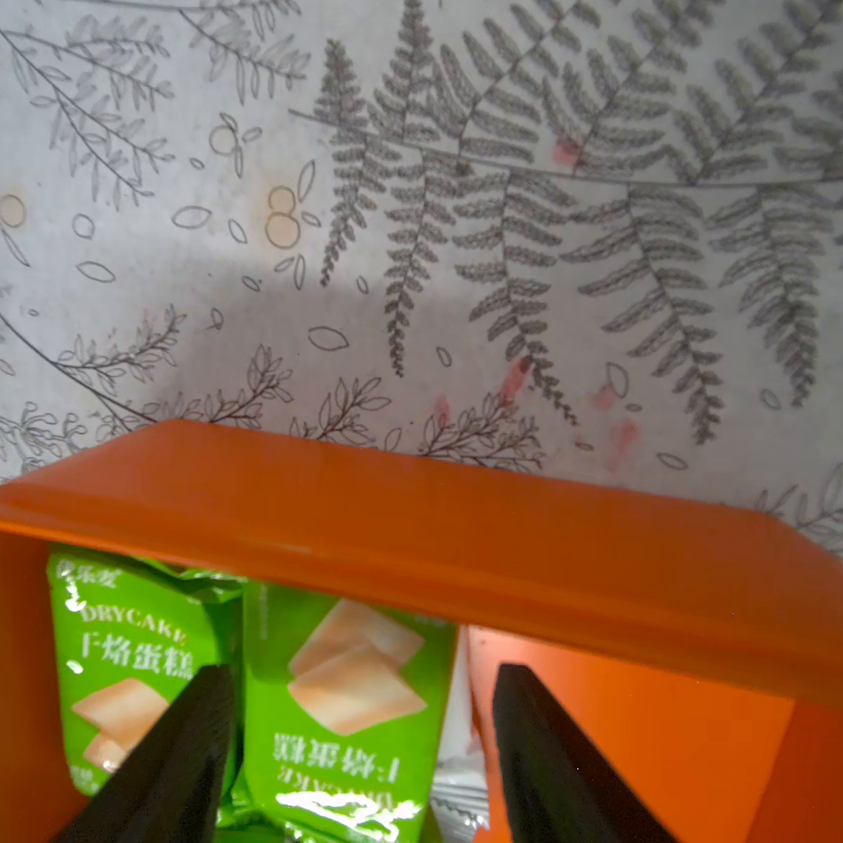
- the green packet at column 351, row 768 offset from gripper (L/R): left 0.3 cm
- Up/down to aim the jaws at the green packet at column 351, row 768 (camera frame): down
